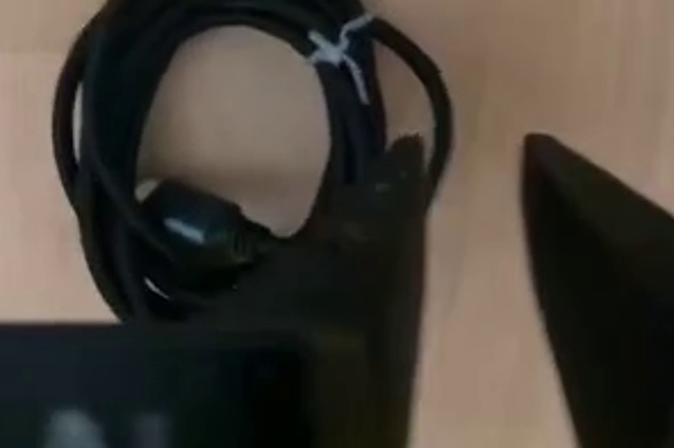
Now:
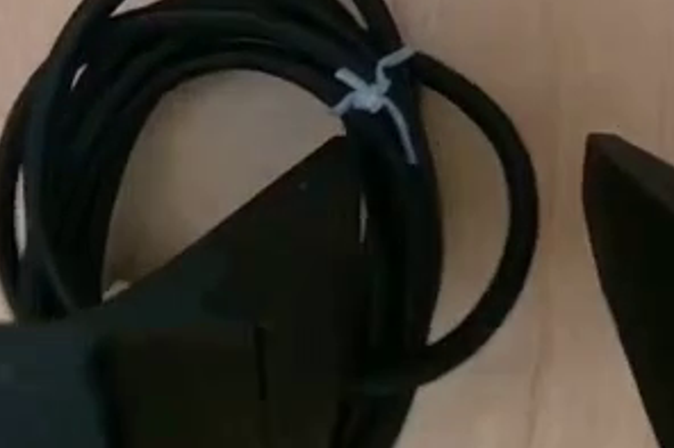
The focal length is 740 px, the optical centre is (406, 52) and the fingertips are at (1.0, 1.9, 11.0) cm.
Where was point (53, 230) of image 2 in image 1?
[104, 149]
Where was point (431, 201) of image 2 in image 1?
[379, 130]
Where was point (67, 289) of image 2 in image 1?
[120, 198]
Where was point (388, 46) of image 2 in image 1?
[351, 13]
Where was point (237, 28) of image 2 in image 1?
out of view
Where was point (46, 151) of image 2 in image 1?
[98, 84]
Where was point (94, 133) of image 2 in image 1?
[131, 72]
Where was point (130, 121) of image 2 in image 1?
[157, 64]
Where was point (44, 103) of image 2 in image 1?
[97, 52]
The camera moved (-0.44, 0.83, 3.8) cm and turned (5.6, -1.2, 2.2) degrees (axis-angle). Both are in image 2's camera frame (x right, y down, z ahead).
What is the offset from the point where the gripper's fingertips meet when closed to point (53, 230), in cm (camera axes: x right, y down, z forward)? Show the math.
Match in image 1: (104, 149)
Lens distortion: small
Without the rotation = (104, 149) rotated by (-5.6, 1.2, -2.2) degrees = (122, 234)
Parallax in x = 122 - 53 = 69 px
Pixels from centre = 122 - 406 = -284 px
Depth = (focal length × move right - pixels from centre × move ahead) / parallax = (740 × (-0.44) - (-284) × 3.8) / 69 = (-325.6 - (-1079.2)) / 69 = 753.6 / 69 = 10.9 cm
Right of the camera = (x - centre x) × depth / focal length = (53 - 406) × 10.9 / 740 = -5.2 cm
Down from the camera = (y - centre y) × depth / focal length = (230 - 52) × 10.9 / 740 = 2.6 cm
From the fingertips = (right, down, depth) - fingertips = (-5.2, 2.6, 10.9) - (1.0, 1.9, 11.0) = (-6.2, 0.7, -0.1) cm
Would the fingertips close on that exact spot? no
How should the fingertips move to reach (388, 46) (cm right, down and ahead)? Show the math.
Match in image 1: (351, 13)
Lens distortion: small
Without the rotation = (351, 13) rotated by (-5.6, 1.2, -2.2) degrees = (367, 87)
Parallax in y = 87 - 46 = 41 px
Pixels from centre = 87 - 52 = 35 px
Depth = (focal length × move down - pixels from centre × move ahead) / parallax = (740 × 0.83 - 35 × 3.8) / 41 = (614.2 - 133) / 41 = 481.2 / 41 = 11.7 cm
Right of the camera = (x - centre x) × depth / focal length = (388 - 406) × 11.7 / 740 = -0.3 cm
Down from the camera = (y - centre y) × depth / focal length = (46 - 52) × 11.7 / 740 = -0.1 cm
From the fingertips = (right, down, depth) - fingertips = (-0.3, -0.1, 11.7) - (1.0, 1.9, 11.0) = (-1.3, -2.0, 0.7) cm
Would the fingertips close on that exact spot? maybe
